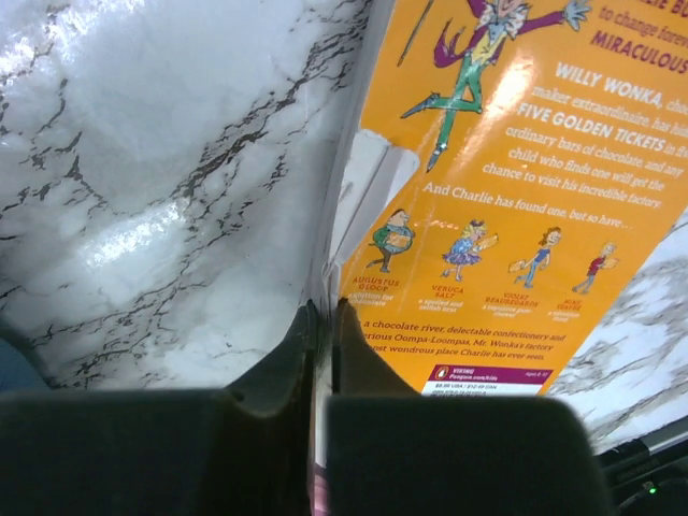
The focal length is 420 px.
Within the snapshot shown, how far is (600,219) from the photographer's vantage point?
5.84 inches

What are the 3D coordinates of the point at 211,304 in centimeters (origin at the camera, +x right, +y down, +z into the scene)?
(-4.9, 1.6, 15.1)

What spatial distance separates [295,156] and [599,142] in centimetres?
9.5

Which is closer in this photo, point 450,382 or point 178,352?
point 178,352

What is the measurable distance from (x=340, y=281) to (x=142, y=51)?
84 millimetres

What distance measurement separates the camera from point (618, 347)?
0.23 metres

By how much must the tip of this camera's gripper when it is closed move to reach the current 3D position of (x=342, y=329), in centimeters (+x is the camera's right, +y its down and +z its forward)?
(0.5, 0.0, -3.1)

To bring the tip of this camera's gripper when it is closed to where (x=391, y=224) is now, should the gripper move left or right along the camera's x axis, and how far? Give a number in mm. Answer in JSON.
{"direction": "right", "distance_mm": 20}

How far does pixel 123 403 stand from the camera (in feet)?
0.11

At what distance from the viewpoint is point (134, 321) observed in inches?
5.83

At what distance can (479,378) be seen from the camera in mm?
186

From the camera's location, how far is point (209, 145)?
4.74 inches

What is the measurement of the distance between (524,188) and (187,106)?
10.4cm

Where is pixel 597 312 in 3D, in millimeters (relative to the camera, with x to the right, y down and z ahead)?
(105, 22, 175)

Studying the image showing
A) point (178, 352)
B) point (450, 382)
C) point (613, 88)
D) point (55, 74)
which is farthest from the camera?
point (450, 382)

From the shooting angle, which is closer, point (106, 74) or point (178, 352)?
point (106, 74)

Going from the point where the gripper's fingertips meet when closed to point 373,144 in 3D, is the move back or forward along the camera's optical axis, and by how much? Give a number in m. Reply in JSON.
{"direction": "back", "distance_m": 0.029}

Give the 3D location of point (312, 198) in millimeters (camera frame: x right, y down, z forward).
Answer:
(-11, -20, 137)

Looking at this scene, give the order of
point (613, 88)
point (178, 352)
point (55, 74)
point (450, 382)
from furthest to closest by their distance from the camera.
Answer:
point (450, 382) → point (178, 352) → point (613, 88) → point (55, 74)

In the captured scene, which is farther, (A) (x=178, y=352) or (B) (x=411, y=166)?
(A) (x=178, y=352)

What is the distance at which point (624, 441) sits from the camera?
0.30m

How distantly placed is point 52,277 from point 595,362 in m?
0.26

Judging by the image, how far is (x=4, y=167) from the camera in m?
0.11

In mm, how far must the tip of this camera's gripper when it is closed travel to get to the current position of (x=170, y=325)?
58

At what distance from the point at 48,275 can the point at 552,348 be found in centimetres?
19.4

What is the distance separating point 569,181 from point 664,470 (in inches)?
12.32

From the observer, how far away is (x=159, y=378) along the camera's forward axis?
16.6 cm
